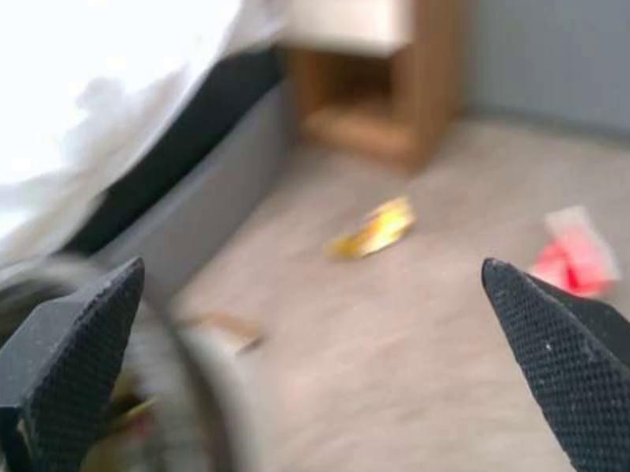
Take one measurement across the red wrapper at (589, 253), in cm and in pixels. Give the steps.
Actual size ~ 15.3 cm
Opposite edges: (549, 242), (618, 262)
Apparent size = sqrt((618 - 549)**2 + (262 - 242)**2) = 72 px
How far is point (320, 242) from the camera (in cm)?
104.0
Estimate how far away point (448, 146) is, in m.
1.160
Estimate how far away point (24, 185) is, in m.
0.692
